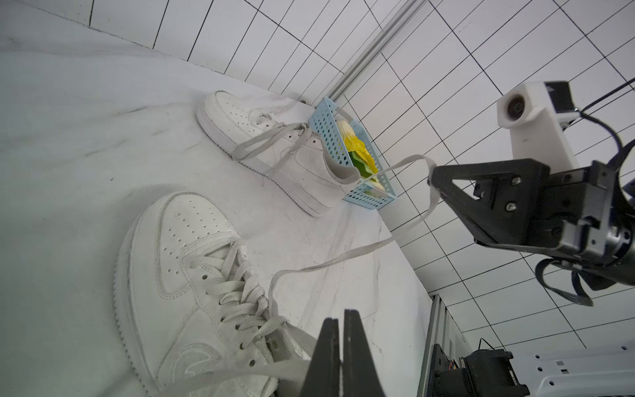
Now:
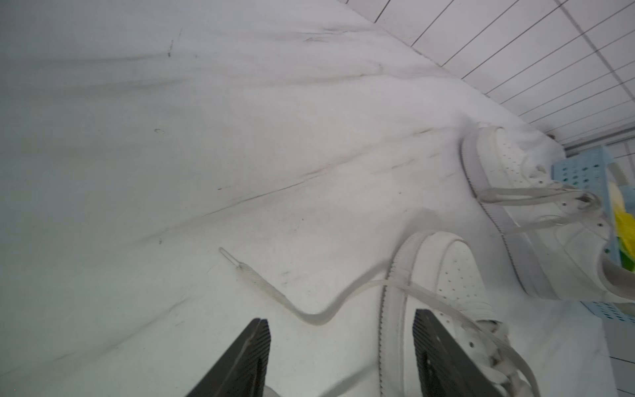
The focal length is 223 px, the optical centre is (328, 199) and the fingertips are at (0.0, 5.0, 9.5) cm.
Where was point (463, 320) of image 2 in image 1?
[191, 261]
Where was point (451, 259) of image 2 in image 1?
[172, 215]
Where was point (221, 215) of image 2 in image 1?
out of view
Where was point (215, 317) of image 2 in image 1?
out of view
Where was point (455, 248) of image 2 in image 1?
[177, 202]
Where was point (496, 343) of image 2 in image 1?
[233, 259]
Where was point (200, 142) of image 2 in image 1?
out of view
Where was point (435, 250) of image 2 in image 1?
[153, 215]
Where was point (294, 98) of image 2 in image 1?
out of view
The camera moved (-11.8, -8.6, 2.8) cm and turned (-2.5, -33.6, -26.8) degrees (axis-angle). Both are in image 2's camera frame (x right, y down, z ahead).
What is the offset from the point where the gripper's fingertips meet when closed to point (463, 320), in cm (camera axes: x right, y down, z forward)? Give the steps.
In image 1: (191, 261)
Lens distortion: small
With the camera's turn undone = (191, 261) rotated by (2.5, 33.6, 26.8) degrees = (324, 212)
Parallax in x = 324 - 463 = -139 px
Pixels from centre = 324 - 328 = -4 px
Depth = (focal length * move right - pixels from centre * move ahead) / parallax = (223 * (-11.8) - (-4) * 2.8) / (-139) = (-2631.4 - (-11.2)) / (-139) = -2620.2 / (-139) = 18.9 cm
Right of the camera ~ 11.4 cm
Down from the camera ~ 9.7 cm
Offset = (right, down, depth) - fingertips = (11.4, 9.7, 18.9) - (0.0, 5.0, 9.5) = (11.4, 4.7, 9.4) cm
Between the fingers? no
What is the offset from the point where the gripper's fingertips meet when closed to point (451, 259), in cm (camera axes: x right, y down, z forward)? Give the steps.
In image 1: (172, 215)
Lens distortion: small
With the camera's turn undone = (172, 215) rotated by (2.5, 33.6, 26.8) degrees = (328, 171)
Parallax in x = 328 - 451 = -123 px
Pixels from centre = 328 - 328 = 0 px
Depth = (focal length * move right - pixels from centre * move ahead) / parallax = (223 * (-11.8) - 0 * 2.8) / (-123) = (-2631.4 - 0) / (-123) = -2631.4 / (-123) = 21.4 cm
Right of the camera ~ 11.8 cm
Down from the camera ~ 5.4 cm
Offset = (right, down, depth) - fingertips = (11.8, 5.4, 21.4) - (0.0, 5.0, 9.5) = (11.8, 0.4, 11.9) cm
Between the fingers? no
